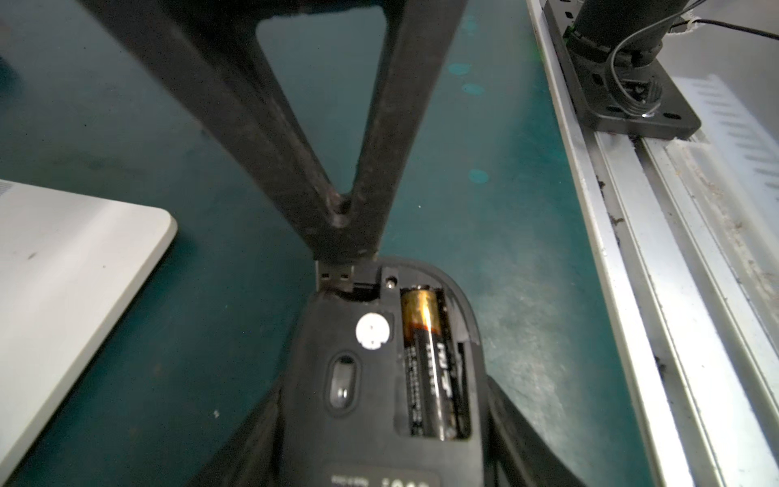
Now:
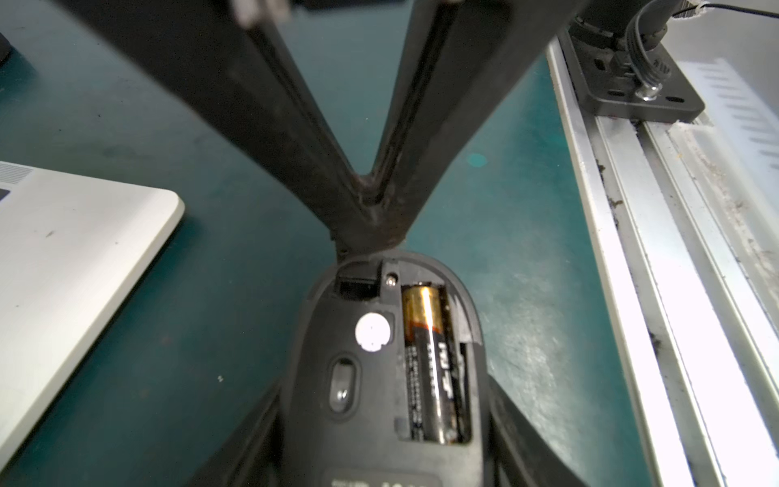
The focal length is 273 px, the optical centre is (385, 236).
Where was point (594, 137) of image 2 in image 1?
[593, 153]
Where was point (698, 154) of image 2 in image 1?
[696, 172]
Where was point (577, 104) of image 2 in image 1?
[576, 119]
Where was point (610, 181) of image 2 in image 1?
[611, 197]
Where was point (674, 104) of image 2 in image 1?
[671, 121]
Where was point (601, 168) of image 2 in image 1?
[602, 184]
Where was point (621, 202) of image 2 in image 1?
[622, 220]
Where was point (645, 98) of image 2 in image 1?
[643, 114]
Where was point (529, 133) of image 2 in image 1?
[529, 148]
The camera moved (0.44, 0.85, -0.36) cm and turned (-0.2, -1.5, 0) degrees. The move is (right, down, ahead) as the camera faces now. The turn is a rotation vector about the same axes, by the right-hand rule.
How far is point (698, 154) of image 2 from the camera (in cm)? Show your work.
Same point in image 1: (696, 172)
Lens distortion: small
Corrected for the turn = (696, 172) rotated by (0.2, 1.5, 0) degrees = (713, 169)
Shift in x = 713 − 698 = 15 px
Pixels from centre = 713 − 385 = 328 px
Depth = (focal length × move right − pixels from centre × move ahead) / shift = (273 × 0.44 − 328 × (-0.36)) / 15 = (120.12 − (-118.08)) / 15 = 238.2 / 15 = 15.9 cm
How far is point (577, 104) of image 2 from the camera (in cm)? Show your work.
Same point in image 1: (576, 119)
Lens distortion: small, but non-square pixels can throw off triangulation
Depth ≈ 19.0 cm
